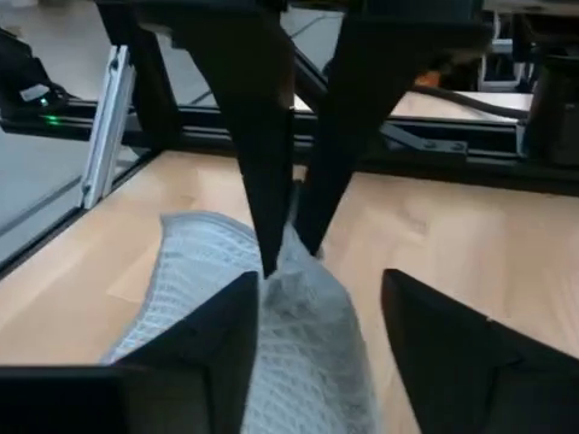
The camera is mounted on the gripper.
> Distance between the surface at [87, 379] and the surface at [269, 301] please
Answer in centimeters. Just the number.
8.0
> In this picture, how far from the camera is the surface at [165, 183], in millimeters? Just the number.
360
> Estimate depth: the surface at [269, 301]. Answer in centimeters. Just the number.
11.2
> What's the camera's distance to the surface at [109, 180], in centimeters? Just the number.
35.4
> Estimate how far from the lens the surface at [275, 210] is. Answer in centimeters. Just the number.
10.7
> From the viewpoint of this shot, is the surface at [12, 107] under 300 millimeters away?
no
